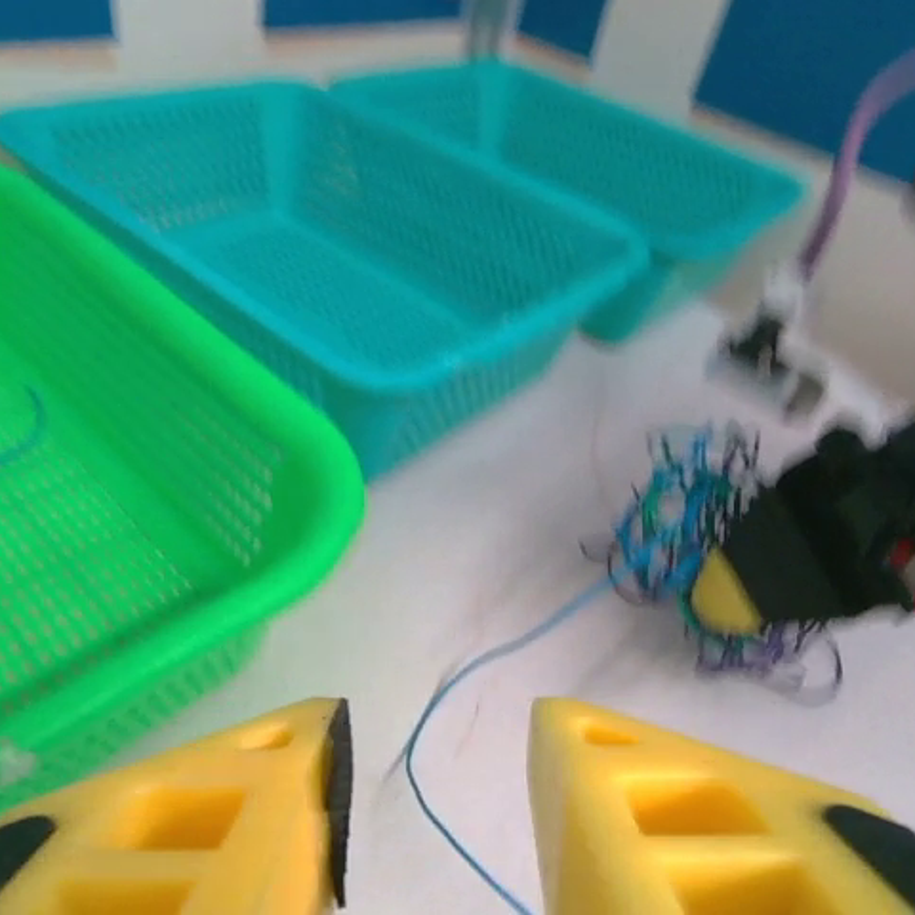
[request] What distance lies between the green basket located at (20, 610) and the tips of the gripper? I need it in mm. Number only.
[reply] 281
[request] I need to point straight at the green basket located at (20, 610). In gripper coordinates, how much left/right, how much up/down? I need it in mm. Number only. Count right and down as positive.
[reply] -174, 123
